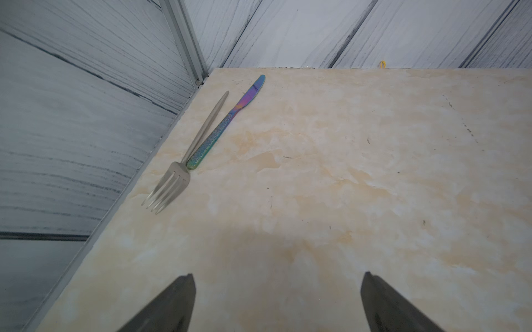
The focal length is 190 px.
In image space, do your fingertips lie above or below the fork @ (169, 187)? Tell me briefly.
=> The fingertips appear below the fork @ (169, 187) in the picture.
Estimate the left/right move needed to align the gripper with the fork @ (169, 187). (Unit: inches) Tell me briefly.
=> From here, 4.3in to the left.
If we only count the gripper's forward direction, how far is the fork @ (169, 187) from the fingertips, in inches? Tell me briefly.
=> Roughly 4.3in ahead of the tips.
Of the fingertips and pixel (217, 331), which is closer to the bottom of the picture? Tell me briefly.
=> Pixel (217, 331) is nearer the bottom of the picture than the fingertips.
